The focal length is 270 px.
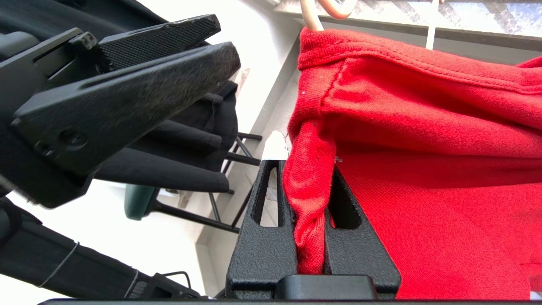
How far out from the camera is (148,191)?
1.067 metres

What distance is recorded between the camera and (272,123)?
1.595 metres

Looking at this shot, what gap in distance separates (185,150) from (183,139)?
0.118 ft

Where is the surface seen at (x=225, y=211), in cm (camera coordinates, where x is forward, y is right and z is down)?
(172.7, -29.3, 36.2)

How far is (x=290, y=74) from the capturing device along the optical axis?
1.580 meters

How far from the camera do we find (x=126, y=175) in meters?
0.500

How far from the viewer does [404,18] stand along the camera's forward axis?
2.078 feet

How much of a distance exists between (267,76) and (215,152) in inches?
39.75

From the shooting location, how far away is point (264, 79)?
5.068 feet

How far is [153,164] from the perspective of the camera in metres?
0.525

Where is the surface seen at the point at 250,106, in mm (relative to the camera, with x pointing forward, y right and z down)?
(1567, -125, -277)

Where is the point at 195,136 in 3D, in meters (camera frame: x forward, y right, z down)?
(0.586, -0.163, -0.038)

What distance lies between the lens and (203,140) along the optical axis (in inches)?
23.43

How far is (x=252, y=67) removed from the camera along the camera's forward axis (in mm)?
1500
